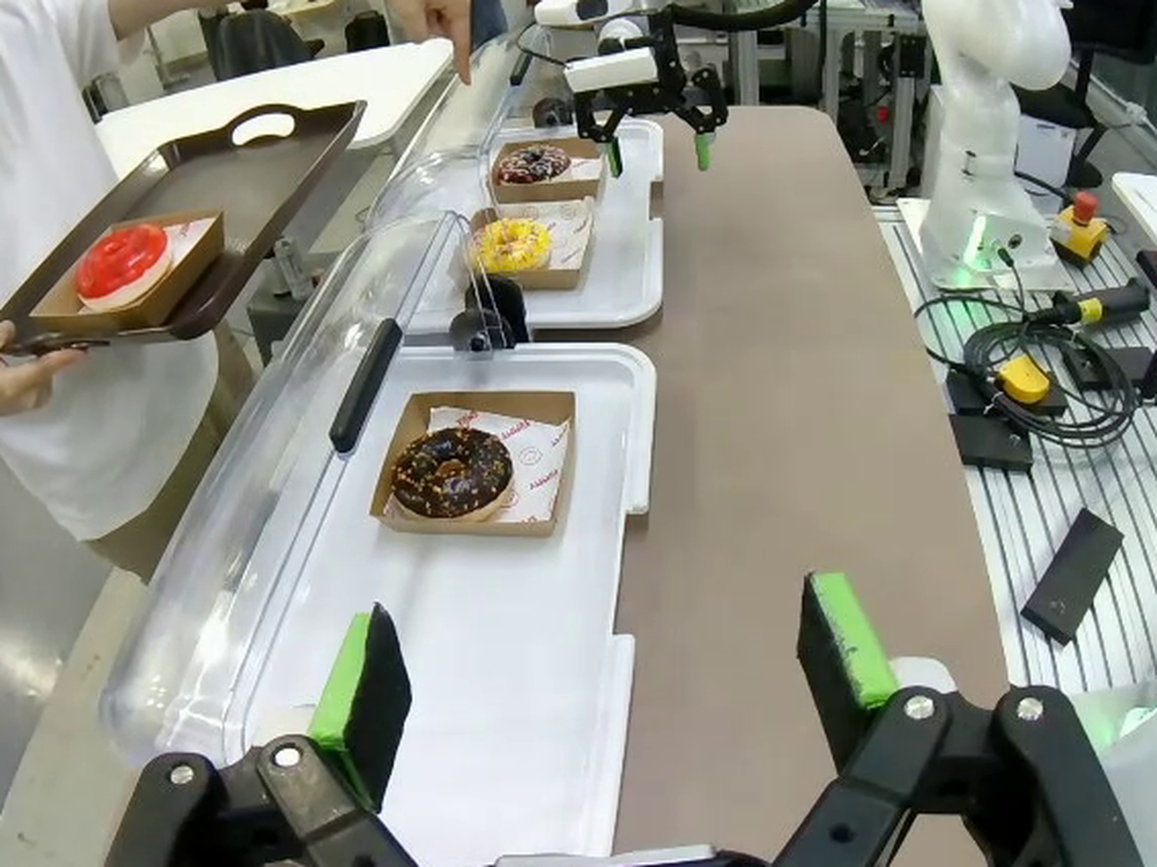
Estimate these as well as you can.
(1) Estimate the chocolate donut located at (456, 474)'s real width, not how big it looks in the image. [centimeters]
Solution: It measures about 9.0 cm.
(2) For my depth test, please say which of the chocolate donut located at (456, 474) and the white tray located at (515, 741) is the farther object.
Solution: The chocolate donut, it's more distant.
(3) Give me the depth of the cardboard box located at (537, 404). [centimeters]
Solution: Maybe 60.4 cm.
